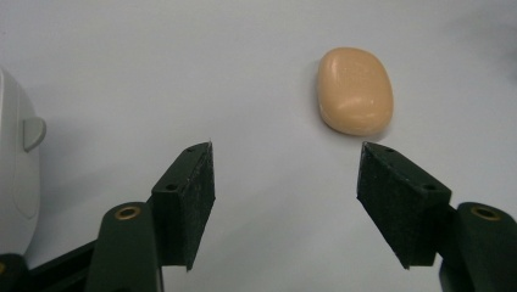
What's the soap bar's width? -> 56 mm
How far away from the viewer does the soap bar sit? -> 195 mm
